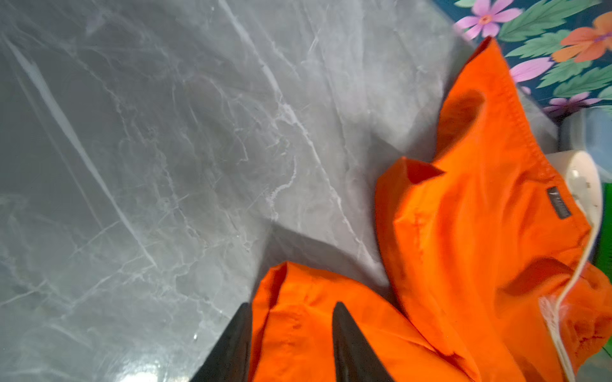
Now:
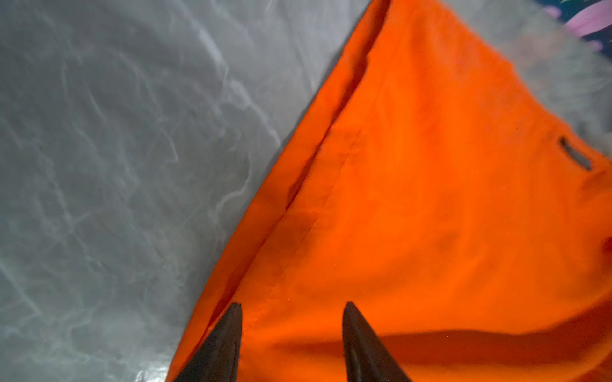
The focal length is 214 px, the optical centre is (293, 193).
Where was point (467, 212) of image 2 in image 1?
[436, 207]
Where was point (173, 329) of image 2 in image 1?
[242, 280]
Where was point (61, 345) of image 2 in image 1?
[169, 288]
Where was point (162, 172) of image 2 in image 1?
[237, 168]
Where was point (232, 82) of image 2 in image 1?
[284, 105]
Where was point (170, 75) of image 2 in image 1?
[243, 97]
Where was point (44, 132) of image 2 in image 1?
[160, 134]
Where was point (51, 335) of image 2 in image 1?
[162, 280]
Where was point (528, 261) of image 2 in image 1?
[475, 244]
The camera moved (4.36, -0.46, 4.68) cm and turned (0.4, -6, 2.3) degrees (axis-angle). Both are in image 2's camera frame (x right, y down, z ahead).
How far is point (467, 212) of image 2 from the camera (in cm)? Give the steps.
Same point in image 1: (436, 207)
Lens distortion: small
Corrected for the turn = (436, 207) rotated by (-0.4, 6, -2.3) degrees = (472, 203)
Parallax in y = 203 − 212 = -9 px, too small to triangulate
Estimated depth ≈ 16.3 cm
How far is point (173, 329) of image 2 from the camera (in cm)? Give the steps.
Same point in image 1: (242, 280)
Lens distortion: small, but non-square pixels can throw off triangulation
Estimated depth ≈ 10.9 cm
